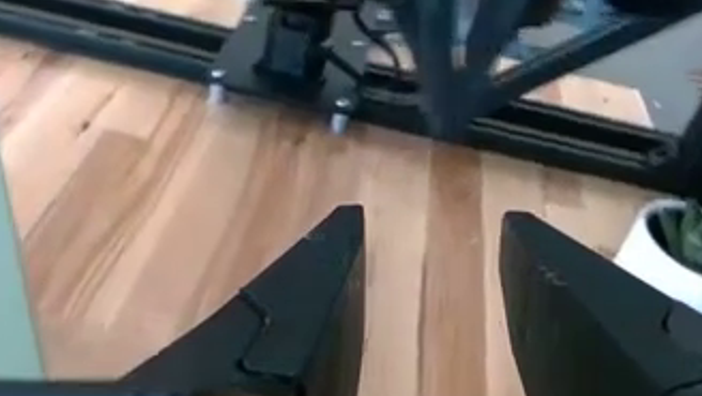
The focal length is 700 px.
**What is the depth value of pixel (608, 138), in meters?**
roughly 0.628 meters

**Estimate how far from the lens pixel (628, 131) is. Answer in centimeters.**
roughly 63.2 centimeters

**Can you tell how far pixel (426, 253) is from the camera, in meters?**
roughly 0.494 meters

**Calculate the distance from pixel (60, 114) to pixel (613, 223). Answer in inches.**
roughly 17.5 inches

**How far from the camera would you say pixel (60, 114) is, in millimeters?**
roughly 534 millimeters

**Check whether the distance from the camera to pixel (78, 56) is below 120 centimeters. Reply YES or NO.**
YES

